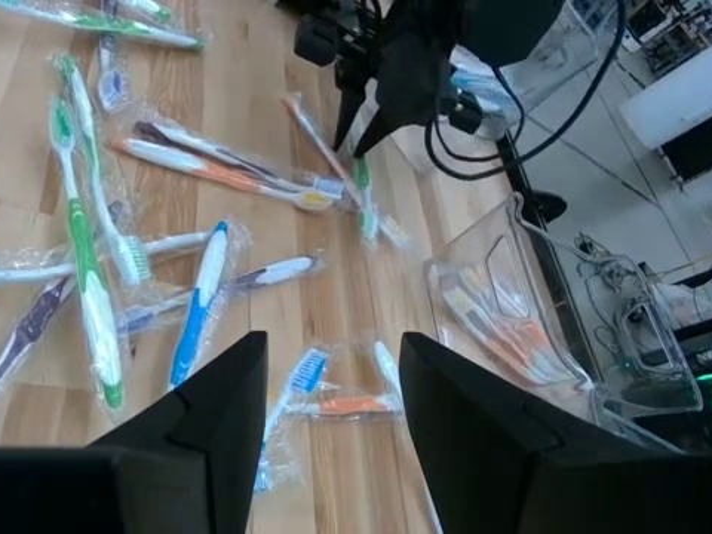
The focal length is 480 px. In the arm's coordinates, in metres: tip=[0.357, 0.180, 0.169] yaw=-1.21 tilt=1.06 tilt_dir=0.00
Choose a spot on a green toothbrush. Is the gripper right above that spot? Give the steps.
Green toothbrush: at (97, 303)
Where the gripper would land: (109, 480)
Gap right in the picture ≈ -0.031 m
Gap up in the picture ≈ 0.077 m
Picture right, in the arm's axes = (cos(yaw), sin(yaw)) = (cos(-1.21), sin(-1.21)) = (0.353, -0.936)
Picture up, in the arm's axes = (-sin(yaw), cos(yaw)) = (0.936, 0.353)
Move = gap right × picture right + gap up × picture up = -0.031 × (0.353, -0.936) + 0.077 × (0.936, 0.353) = (0.061, 0.056) m
Goal = tip + move = (0.357, 0.180) + (0.061, 0.056) = (0.418, 0.236) m
Length of the move = √(0.061² + 0.056²) = 0.083 m
Lined up (within 0.02 m)? 0.083 ≥ 0.02, so no
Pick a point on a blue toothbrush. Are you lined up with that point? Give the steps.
Blue toothbrush: at (215, 254)
Where the gripper would land: (109, 480)
Gap right in the picture ≈ 0.031 m
Gap up in the picture ≈ 0.134 m
Picture right, in the arm's axes = (cos(yaw), sin(yaw)) = (cos(-1.21), sin(-1.21)) = (0.353, -0.936)
Picture up, in the arm's axes = (-sin(yaw), cos(yaw)) = (0.936, 0.353)
Move = gap right × picture right + gap up × picture up = 0.031 × (0.353, -0.936) + 0.134 × (0.936, 0.353) = (0.136, 0.018) m
Goal = tip + move = (0.357, 0.180) + (0.136, 0.018) = (0.493, 0.198) m
Length of the move = √(0.136² + 0.018²) = 0.137 m
Lined up (within 0.02 m)? 0.137 ≥ 0.02, so no
